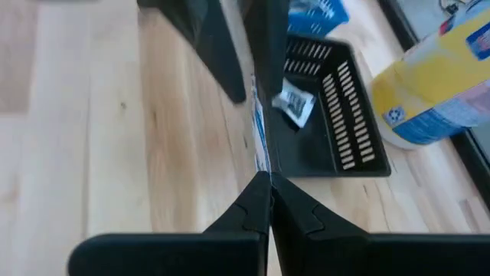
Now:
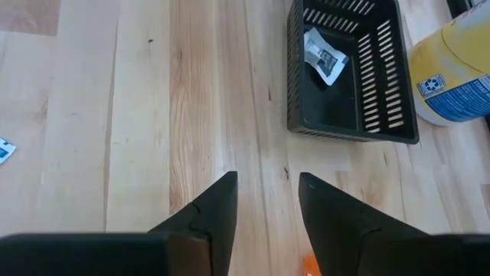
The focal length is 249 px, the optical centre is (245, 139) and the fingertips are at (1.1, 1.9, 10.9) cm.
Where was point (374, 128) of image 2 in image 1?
[350, 162]
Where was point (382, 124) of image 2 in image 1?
[356, 159]
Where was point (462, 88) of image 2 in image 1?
[421, 117]
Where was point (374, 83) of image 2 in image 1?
[343, 120]
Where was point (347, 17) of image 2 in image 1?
[309, 60]
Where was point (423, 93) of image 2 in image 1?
[389, 123]
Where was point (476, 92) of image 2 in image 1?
[434, 119]
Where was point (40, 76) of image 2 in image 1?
[10, 156]
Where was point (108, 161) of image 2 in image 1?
[86, 231]
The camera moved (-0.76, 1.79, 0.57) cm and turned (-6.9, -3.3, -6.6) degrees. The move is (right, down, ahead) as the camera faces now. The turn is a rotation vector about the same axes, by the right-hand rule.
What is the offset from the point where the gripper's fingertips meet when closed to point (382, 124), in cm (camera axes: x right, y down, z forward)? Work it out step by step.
In image 1: (356, 159)
Lens distortion: small
Without the rotation = (356, 159) rotated by (6.9, 3.3, 6.6) degrees = (372, 143)
Parallax in y = 143 - 124 = 19 px
Pixels from centre = 143 - 139 = 4 px
Depth = (focal length * move down - pixels from centre * move ahead) / parallax = (249 * 1.79 - 4 * 0.57) / 19 = (445.71 - 2.28) / 19 = 443.43 / 19 = 23.3 cm
Right of the camera = (x - centre x) * depth / focal length = (382 - 245) * 23.3 / 249 = 12.8 cm
Down from the camera = (y - centre y) * depth / focal length = (124 - 139) * 23.3 / 249 = -1.4 cm
Offset = (right, down, depth) - fingertips = (12.8, -1.4, 23.3) - (1.1, 1.9, 10.9) = (11.7, -3.3, 12.4) cm
Would closing now pinch that exact spot? no
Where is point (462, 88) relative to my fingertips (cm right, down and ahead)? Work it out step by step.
In image 1: (421, 117)
Lens distortion: small
Without the rotation = (421, 117) rotated by (6.9, 3.3, 6.6) degrees = (449, 107)
Parallax in y = 107 - 88 = 19 px
Pixels from centre = 107 - 139 = -32 px
Depth = (focal length * move down - pixels from centre * move ahead) / parallax = (249 * 1.79 - (-32) * 0.57) / 19 = (445.71 - (-18.24)) / 19 = 463.95 / 19 = 24.4 cm
Right of the camera: about 21.5 cm
Down from the camera: about -5.0 cm
Offset = (right, down, depth) - fingertips = (21.5, -5.0, 24.4) - (1.1, 1.9, 10.9) = (20.4, -6.9, 13.5) cm
Would closing now pinch that exact spot? no
